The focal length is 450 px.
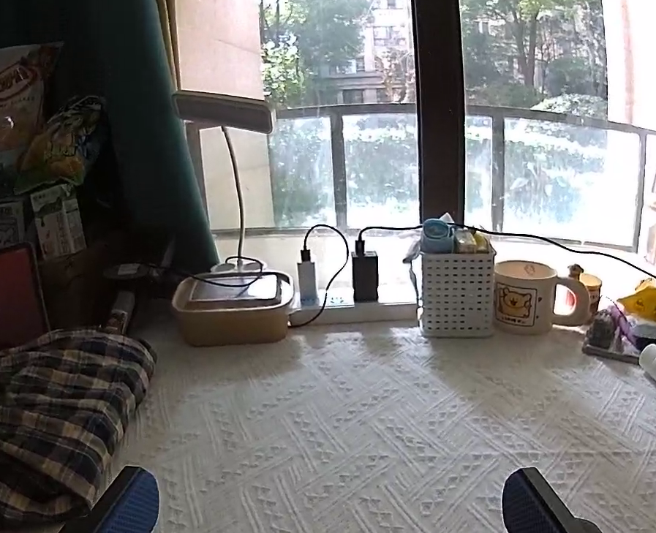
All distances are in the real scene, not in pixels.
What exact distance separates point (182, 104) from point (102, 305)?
31.6 cm

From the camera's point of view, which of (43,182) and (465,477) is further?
(43,182)

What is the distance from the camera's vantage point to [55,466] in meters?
0.289

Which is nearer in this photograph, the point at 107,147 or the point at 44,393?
the point at 44,393

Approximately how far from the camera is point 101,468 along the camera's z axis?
322 millimetres

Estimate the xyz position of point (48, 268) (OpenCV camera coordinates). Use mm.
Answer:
(-412, -14, 577)

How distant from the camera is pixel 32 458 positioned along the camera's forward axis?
0.942 feet

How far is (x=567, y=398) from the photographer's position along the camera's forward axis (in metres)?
0.406

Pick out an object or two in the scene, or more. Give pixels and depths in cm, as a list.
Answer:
- pants (42,410): 34.2 cm

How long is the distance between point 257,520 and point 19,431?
229 mm

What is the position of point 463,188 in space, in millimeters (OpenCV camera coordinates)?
(204, -124, 663)

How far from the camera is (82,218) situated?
63.4cm

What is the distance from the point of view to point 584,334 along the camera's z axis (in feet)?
1.778

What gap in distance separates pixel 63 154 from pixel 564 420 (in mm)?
745

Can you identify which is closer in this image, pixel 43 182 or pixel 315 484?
pixel 315 484

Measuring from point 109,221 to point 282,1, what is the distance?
505mm

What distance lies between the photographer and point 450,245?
540mm

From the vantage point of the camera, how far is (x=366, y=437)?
38.5cm
